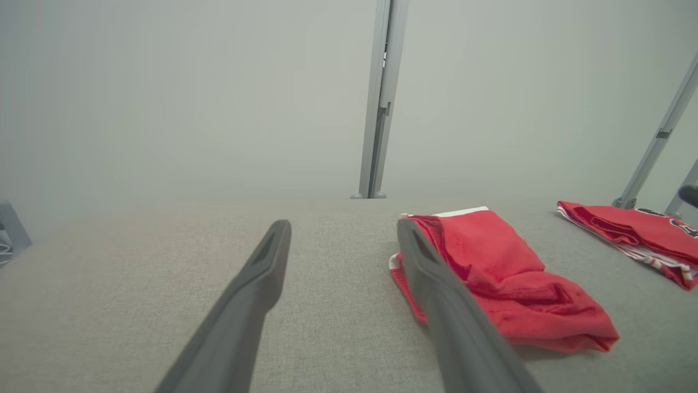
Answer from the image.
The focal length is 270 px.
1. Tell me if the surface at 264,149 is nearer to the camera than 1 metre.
yep
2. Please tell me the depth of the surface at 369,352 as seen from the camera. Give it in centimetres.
around 20.7 centimetres
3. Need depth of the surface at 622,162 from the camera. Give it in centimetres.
around 90.9 centimetres
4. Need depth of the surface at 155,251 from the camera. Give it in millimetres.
around 300 millimetres
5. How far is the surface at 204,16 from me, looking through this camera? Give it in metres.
around 0.543 metres
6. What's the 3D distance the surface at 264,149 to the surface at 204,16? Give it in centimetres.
around 30.5 centimetres
